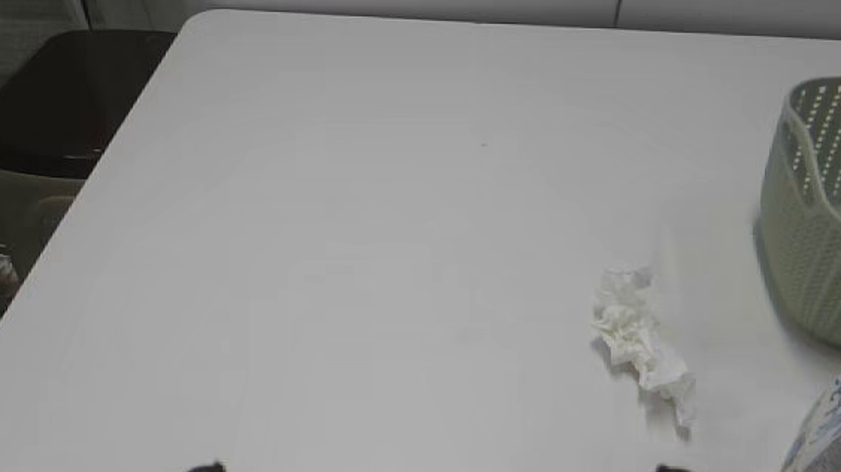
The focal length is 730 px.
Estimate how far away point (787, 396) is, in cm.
40.5
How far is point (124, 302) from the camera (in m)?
0.46
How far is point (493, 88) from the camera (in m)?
0.60
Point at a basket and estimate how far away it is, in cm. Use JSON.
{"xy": [837, 271], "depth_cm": 37.5}
